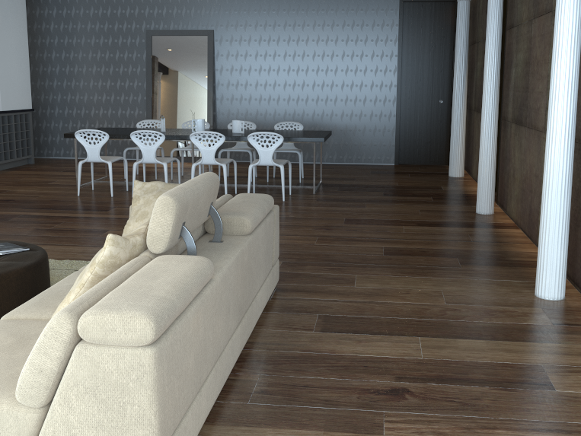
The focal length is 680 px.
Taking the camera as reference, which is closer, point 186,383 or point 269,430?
point 186,383

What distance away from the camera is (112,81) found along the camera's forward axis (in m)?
12.0

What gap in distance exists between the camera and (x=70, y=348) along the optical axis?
2192mm

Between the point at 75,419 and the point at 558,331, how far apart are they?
2801 millimetres

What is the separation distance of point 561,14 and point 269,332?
8.69ft

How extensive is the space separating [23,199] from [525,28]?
5.97 m

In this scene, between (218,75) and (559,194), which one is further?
(218,75)

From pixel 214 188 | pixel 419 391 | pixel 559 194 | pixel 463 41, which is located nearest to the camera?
pixel 419 391

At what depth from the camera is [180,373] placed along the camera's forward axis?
240 centimetres

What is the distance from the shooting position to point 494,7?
6.90 metres

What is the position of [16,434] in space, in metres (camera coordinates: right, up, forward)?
(-0.90, -0.71, 2.26)

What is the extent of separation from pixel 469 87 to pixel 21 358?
9343 mm

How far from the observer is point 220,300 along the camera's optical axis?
297 centimetres

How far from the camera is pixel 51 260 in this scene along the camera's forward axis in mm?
5352

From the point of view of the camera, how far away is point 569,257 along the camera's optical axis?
486cm

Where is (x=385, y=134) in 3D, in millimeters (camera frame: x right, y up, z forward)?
(1642, 1445, 11568)

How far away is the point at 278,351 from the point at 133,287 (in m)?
1.39

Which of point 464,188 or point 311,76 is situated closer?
point 464,188

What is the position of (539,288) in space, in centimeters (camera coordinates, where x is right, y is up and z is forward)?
(166, -47, 449)

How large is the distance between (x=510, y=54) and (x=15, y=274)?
561cm

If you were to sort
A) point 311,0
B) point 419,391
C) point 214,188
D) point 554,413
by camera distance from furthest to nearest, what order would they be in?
point 311,0 > point 214,188 > point 419,391 > point 554,413

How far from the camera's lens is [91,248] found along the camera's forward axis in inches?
229

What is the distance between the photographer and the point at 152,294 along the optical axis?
2.32 meters
